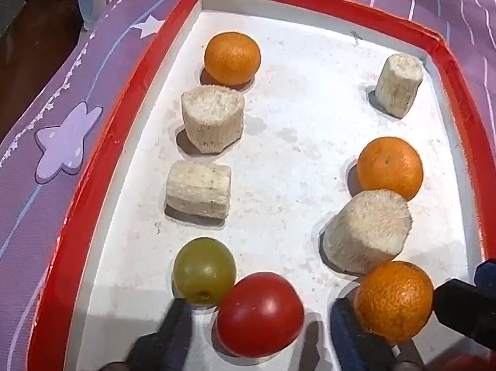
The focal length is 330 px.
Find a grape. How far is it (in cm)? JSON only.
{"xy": [203, 269], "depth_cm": 12.2}
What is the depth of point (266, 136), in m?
0.178
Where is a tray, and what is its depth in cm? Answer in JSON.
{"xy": [458, 86], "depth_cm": 19.5}
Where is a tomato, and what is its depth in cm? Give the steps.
Pixel: (260, 314)
Opposite edges: (219, 341), (297, 293)
Apparent span = sqrt((297 - 219)**2 + (341 - 293)**2) = 92 px
Actual span ~ 3.4 cm
Distance = focal length * actual span / apparent span = 330 * 3.4 / 92 = 12.2 cm
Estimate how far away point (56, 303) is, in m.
0.110
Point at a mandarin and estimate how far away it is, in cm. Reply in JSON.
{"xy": [391, 299], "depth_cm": 11.5}
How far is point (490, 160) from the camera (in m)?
0.162
